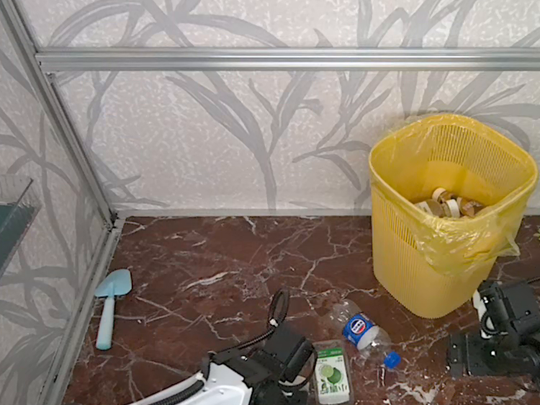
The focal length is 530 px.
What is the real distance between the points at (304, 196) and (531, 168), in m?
0.538
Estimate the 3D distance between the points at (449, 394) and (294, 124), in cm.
61.9
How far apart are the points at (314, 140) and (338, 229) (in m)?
0.208
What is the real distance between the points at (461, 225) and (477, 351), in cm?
19.4
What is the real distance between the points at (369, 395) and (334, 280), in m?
0.267
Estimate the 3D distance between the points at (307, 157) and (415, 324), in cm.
43.6
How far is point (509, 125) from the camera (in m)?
1.111
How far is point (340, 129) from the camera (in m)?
1.118
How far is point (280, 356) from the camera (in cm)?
71.3
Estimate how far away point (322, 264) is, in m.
1.149
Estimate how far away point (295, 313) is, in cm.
107.0
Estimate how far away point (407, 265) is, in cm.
86.2
